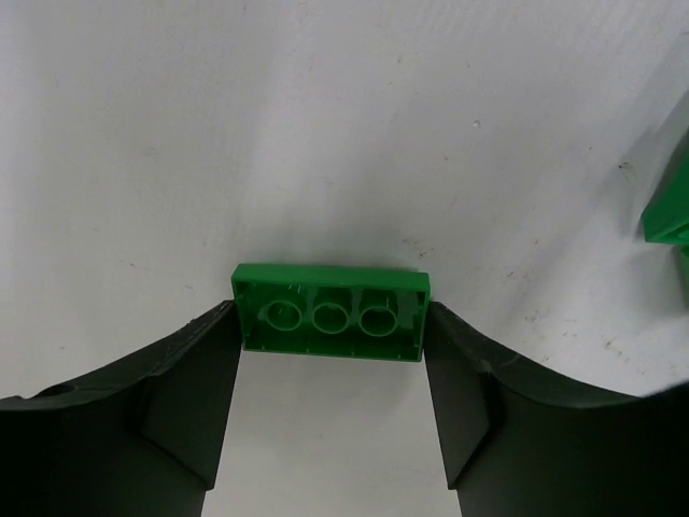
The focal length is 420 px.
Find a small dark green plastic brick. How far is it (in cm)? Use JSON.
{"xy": [364, 312], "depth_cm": 14.4}
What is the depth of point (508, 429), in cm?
7.0
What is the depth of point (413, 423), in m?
0.18
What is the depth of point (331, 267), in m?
0.14
